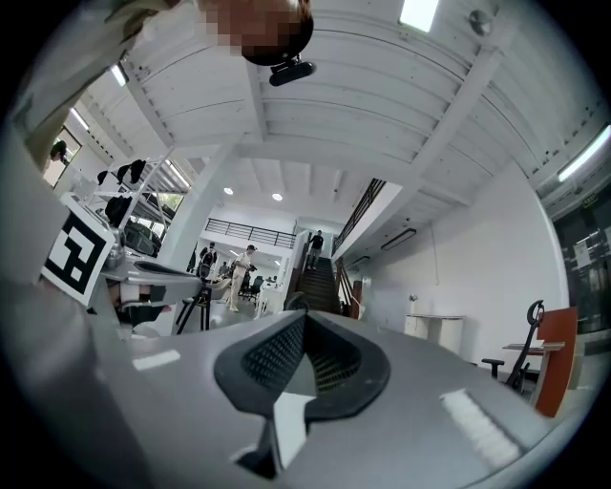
1. How much further away from here is the spot at <284, 229> than the spot at <272, 138> (metres)?
approximately 3.90 m
2. Give me the depth of the spot at <431, 302>. Measure in metres.
approximately 2.01 m
3. Looking at this photo, what's the depth of the spot at <206, 161> (metres)?
approximately 2.48 m
